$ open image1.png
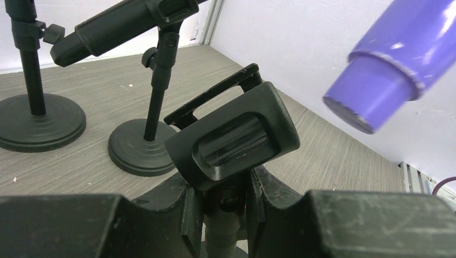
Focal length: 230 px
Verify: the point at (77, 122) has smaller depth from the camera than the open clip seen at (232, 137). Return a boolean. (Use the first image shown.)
False
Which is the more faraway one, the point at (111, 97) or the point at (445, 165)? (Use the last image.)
Farther: the point at (445, 165)
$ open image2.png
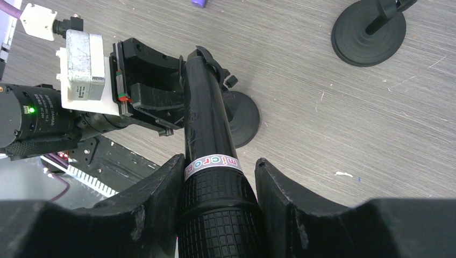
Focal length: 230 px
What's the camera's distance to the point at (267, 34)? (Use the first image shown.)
I'd say 706mm.
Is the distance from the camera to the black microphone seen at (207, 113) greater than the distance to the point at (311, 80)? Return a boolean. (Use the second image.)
False
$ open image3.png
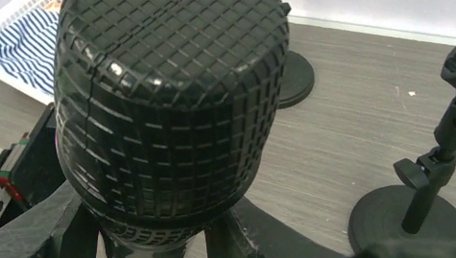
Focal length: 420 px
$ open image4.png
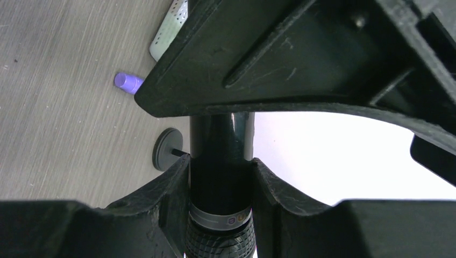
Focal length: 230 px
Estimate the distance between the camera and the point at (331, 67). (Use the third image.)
615mm or so.
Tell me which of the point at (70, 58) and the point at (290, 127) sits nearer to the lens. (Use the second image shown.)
The nearer one is the point at (70, 58).
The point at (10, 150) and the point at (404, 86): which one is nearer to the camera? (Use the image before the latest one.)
The point at (10, 150) is closest.
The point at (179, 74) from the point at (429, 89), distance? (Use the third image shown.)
My estimate is 571mm.
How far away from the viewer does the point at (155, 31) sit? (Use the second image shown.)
Looks like 484mm.
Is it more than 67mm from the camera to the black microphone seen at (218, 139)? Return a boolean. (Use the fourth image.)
True
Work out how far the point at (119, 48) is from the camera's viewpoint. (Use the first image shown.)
I'd say 546mm.
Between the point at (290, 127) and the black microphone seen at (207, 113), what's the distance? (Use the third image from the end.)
Straight line: 312mm.
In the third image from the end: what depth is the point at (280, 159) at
It's about 453mm away.
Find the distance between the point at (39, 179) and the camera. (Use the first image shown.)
The depth is 272mm.
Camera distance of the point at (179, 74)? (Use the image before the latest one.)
The depth is 67mm.
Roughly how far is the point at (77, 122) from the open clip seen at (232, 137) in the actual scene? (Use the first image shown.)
Close to 333mm.
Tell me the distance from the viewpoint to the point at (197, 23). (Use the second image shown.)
It's roughly 464mm from the lens.
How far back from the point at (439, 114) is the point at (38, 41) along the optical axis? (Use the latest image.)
Around 195mm, I think.
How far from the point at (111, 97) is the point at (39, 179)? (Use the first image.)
The distance is about 194mm.
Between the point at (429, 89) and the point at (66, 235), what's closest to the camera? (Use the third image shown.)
The point at (66, 235) is closer.
